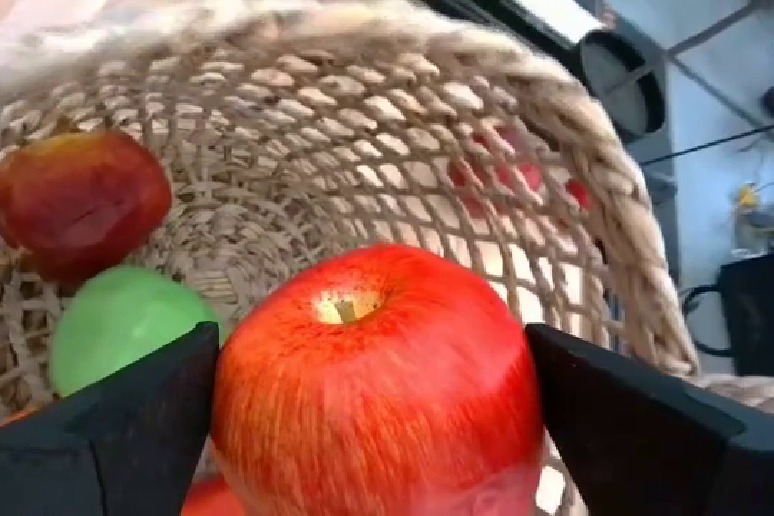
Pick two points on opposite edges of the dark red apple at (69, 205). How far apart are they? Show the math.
Physical span ≈ 8.3 cm
Opposite edges: (6, 239), (155, 159)
Span in pixels = √((155 − 6)² + (239 − 159)²) = 169 px
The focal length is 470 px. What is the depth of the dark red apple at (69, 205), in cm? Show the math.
Depth = focal length × physical span ÷ span in pixels = 470 × 8.3 ÷ 169 = 23.1 cm
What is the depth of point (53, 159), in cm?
22.5
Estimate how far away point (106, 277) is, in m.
0.224
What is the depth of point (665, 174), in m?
2.304
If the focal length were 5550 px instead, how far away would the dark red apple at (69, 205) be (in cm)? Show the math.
Depth = focal length × physical span ÷ span in pixels = 5550 × 8.3 ÷ 169 = 272.6 cm
